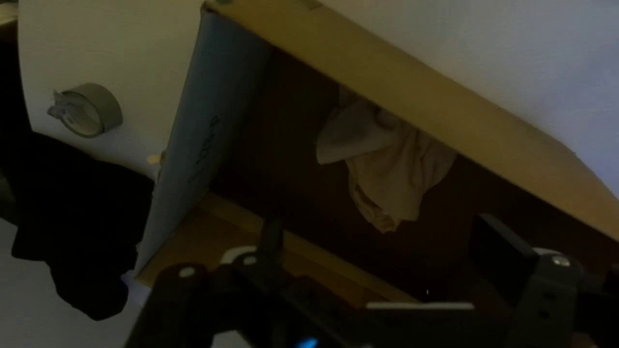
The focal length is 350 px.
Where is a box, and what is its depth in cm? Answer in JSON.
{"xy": [410, 89], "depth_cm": 33.1}
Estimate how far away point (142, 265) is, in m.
0.464
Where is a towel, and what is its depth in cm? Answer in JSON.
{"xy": [389, 164], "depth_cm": 54.4}
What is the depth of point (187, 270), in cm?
10.7
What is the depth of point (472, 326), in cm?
8.9
